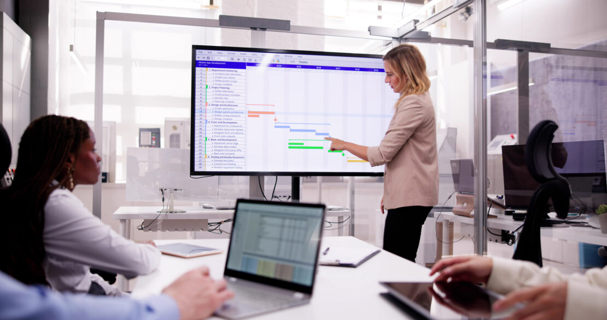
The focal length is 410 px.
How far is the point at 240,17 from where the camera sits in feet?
9.34

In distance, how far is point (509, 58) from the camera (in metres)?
2.43

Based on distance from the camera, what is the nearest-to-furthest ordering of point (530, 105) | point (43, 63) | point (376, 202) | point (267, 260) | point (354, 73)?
point (267, 260) < point (530, 105) < point (354, 73) < point (43, 63) < point (376, 202)

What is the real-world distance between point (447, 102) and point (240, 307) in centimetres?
289

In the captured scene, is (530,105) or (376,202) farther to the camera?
(376,202)

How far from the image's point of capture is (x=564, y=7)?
214 cm

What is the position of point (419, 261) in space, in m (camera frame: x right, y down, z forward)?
(0.97, 0.85, 3.41)

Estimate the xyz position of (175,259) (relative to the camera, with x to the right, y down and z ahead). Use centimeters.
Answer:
(-43, 34, 138)

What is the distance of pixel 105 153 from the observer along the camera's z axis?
3736 millimetres

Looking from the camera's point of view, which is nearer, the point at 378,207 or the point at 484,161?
the point at 484,161

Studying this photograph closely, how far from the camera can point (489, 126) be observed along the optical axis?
245 centimetres

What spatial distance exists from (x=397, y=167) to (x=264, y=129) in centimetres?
99

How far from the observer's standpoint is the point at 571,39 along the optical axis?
2098 millimetres

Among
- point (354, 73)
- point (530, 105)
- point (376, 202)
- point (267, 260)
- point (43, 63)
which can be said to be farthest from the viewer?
point (376, 202)

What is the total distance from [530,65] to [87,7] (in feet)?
17.4

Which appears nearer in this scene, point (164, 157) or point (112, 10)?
point (164, 157)

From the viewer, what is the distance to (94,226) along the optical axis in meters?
1.08

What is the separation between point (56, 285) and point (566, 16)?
2547mm

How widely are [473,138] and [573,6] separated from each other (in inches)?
32.9

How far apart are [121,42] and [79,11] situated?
201 cm

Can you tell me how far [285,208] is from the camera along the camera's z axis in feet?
3.16

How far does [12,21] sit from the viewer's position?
4031mm

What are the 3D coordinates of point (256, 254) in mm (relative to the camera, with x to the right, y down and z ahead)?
(-113, 228, 984)
